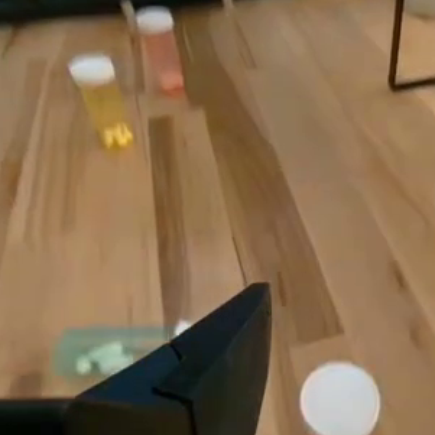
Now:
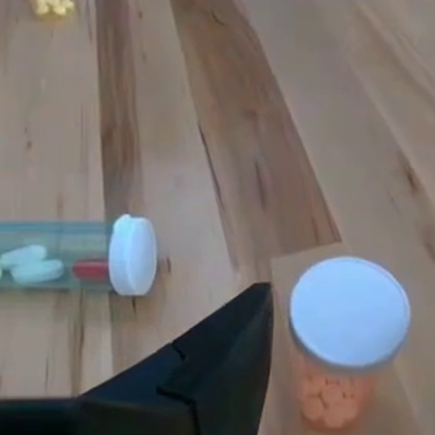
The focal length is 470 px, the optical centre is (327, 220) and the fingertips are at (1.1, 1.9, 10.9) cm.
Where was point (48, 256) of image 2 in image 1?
[124, 351]
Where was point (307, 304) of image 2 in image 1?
[312, 398]
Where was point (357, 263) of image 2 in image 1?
[349, 370]
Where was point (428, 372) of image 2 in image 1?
out of view
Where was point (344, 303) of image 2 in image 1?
[337, 397]
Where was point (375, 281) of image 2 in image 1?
[360, 383]
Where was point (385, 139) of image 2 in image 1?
[379, 245]
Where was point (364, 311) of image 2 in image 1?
[351, 403]
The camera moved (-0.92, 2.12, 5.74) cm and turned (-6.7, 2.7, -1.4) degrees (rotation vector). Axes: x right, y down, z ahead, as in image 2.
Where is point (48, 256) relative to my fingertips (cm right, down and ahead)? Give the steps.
In image 1: (124, 351)
Lens distortion: small
Without the rotation = (124, 351) rotated by (6.7, -2.7, 1.4) degrees = (100, 290)
Disparity in x = 100 - 48 = 52 px
Pixels from centre = 100 - 327 = -227 px
Depth = (focal length × move right - pixels from centre × move ahead) / disparity = (470 × (-0.92) - (-227) × 5.74) / 52 = (-432.4 - (-1302.98)) / 52 = 870.58 / 52 = 16.7 cm
Right of the camera = (x - centre x) × depth / focal length = (48 - 327) × 16.7 / 470 = -9.9 cm
Down from the camera = (y - centre y) × depth / focal length = (256 - 220) × 16.7 / 470 = 1.3 cm
From the fingertips = (right, down, depth) - fingertips = (-9.9, 1.3, 16.7) - (1.1, 1.9, 10.9) = (-11.0, -0.6, 5.8) cm
Between the fingers? no
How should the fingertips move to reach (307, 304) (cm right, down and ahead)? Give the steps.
In image 1: (312, 398)
Lens distortion: small
Without the rotation = (312, 398) rotated by (6.7, -2.7, 1.4) degrees = (287, 337)
Disparity in y = 337 - 304 = 33 px
Pixels from centre = 337 - 220 = 117 px
Depth = (focal length × move down - pixels from centre × move ahead) / disparity = (470 × 2.12 - 117 × 5.74) / 33 = (996.4 - 671.58) / 33 = 324.82 / 33 = 9.8 cm
Right of the camera = (x - centre x) × depth / focal length = (307 - 327) × 9.8 / 470 = -0.4 cm
Down from the camera = (y - centre y) × depth / focal length = (304 - 220) × 9.8 / 470 = 1.8 cm
From the fingertips = (right, down, depth) - fingertips = (-0.4, 1.8, 9.8) - (1.1, 1.9, 10.9) = (-1.5, -0.1, -1.1) cm
Between the fingers? yes
